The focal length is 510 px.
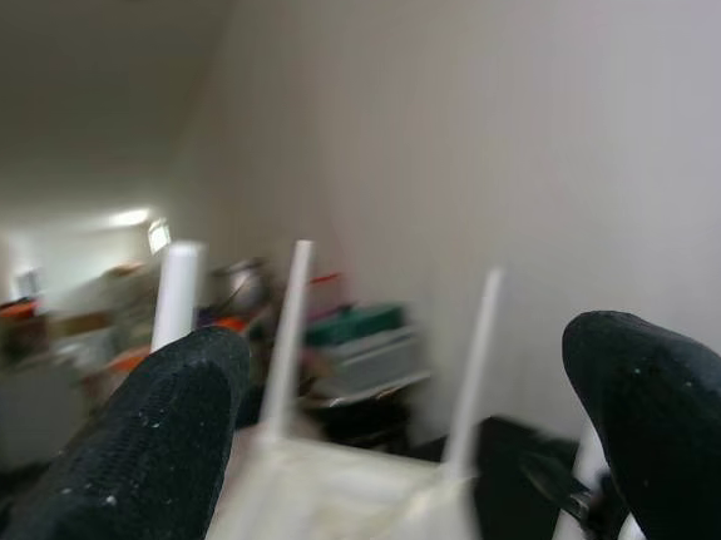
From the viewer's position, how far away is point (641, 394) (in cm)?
7.5

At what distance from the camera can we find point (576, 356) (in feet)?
0.313

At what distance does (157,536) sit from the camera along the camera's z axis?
0.202 feet

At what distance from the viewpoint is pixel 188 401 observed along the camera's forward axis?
0.242 feet

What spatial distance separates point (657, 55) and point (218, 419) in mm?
975

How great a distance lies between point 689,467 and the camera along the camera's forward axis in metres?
0.066

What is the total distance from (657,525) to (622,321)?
32 mm

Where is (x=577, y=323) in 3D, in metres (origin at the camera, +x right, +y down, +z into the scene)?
(0.042, 0.011, 0.098)

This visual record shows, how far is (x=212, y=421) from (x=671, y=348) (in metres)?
0.069

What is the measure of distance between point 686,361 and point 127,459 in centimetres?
7.4

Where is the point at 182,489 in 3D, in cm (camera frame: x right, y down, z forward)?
(-2.4, 3.0, 6.9)

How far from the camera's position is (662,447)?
71 millimetres

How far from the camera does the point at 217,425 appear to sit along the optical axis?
3.17 inches

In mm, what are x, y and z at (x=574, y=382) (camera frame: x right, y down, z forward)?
(42, 22, 98)

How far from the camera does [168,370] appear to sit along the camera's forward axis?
0.075m

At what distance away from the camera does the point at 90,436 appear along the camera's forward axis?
0.064m
